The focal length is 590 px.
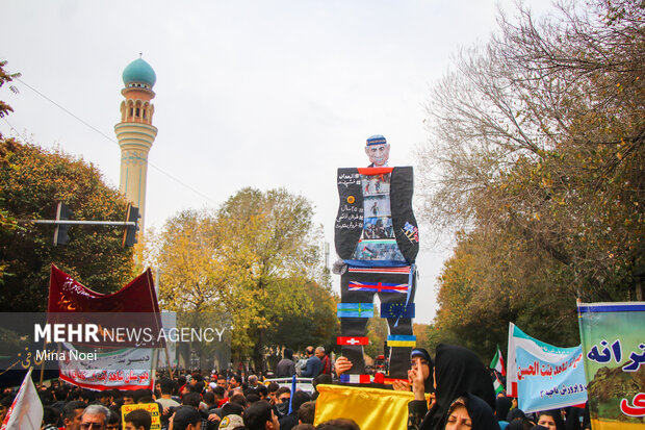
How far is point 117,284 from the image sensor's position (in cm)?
2645

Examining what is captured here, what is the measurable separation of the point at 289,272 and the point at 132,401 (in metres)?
28.6

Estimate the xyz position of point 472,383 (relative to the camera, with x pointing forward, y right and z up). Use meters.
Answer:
(3.99, 1.01, -1.13)

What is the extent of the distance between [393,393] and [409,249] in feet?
18.8

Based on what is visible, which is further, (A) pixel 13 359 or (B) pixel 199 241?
(B) pixel 199 241

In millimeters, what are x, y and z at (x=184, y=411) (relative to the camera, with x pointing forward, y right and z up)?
(5773, -1342, -1915)

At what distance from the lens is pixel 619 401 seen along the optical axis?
562 cm

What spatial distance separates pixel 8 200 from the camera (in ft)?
76.3

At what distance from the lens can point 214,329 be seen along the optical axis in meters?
35.0

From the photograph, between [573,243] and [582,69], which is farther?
[573,243]

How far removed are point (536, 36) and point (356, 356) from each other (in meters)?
7.57

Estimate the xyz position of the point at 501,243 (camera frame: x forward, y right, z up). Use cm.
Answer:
(1631, 494, -77)

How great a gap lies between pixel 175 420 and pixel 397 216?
6.15m

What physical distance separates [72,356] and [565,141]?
10607 mm

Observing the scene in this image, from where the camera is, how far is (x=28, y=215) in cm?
2350

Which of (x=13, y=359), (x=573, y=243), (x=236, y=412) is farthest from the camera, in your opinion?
(x=13, y=359)

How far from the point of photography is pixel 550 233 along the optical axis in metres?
15.8

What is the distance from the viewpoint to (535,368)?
8812 millimetres

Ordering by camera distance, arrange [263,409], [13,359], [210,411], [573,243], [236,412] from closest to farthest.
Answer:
[263,409]
[236,412]
[210,411]
[573,243]
[13,359]

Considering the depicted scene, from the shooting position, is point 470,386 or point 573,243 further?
point 573,243

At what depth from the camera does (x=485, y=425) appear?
3631 mm

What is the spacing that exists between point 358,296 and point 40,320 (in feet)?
62.9

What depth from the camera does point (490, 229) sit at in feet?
51.7
